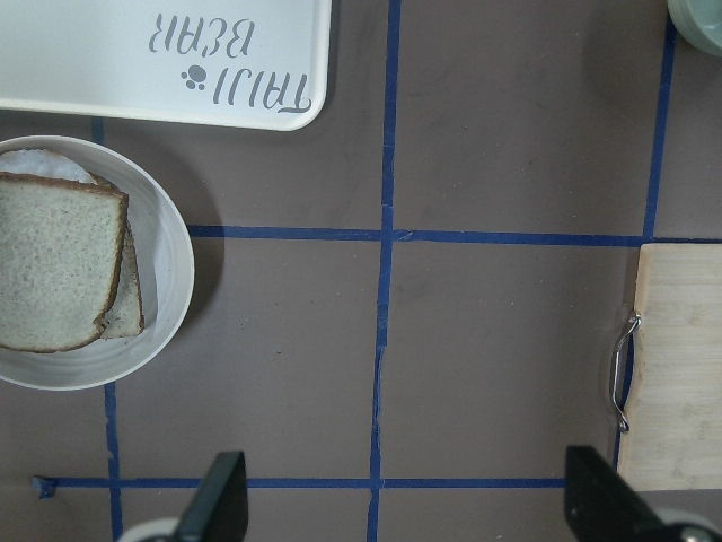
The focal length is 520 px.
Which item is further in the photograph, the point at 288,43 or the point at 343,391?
the point at 343,391

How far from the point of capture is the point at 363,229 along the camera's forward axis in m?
0.457

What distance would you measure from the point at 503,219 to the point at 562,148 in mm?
78

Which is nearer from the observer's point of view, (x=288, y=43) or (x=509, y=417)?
(x=288, y=43)

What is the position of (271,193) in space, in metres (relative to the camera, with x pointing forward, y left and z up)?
(0.448, 0.079, 0.066)

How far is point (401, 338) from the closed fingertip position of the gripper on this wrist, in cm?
31.6

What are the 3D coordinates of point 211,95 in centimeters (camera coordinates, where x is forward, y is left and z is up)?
(43.1, 12.5, 14.4)

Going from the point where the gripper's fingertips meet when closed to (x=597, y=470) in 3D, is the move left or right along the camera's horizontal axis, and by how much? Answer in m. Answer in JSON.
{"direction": "right", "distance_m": 0.046}

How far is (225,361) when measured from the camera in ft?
1.547

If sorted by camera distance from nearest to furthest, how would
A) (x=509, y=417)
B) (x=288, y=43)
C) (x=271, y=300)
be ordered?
1. (x=288, y=43)
2. (x=271, y=300)
3. (x=509, y=417)

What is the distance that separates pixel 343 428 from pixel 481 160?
27.2cm

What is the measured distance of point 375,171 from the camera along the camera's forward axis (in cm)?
44.9

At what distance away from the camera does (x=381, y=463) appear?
1.627 ft

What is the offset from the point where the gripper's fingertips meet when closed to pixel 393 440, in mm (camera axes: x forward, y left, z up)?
(332, -16, -102)

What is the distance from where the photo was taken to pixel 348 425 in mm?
488

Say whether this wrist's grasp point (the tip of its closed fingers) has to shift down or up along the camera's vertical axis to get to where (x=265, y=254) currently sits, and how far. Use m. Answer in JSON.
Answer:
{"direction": "up", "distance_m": 0.072}

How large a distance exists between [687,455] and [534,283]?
8.94 inches

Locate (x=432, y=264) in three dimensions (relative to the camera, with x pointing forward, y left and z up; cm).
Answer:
(46.5, -6.1, 0.6)

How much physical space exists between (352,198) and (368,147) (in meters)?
0.045

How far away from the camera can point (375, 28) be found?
16.88 inches

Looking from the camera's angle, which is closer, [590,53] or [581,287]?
[590,53]

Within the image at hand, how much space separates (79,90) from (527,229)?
1.290 ft

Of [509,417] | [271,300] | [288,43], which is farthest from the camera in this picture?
[509,417]

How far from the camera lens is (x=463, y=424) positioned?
493mm

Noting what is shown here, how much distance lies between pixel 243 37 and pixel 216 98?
0.175 feet

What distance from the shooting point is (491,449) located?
1.636 ft

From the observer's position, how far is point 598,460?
0.134 metres
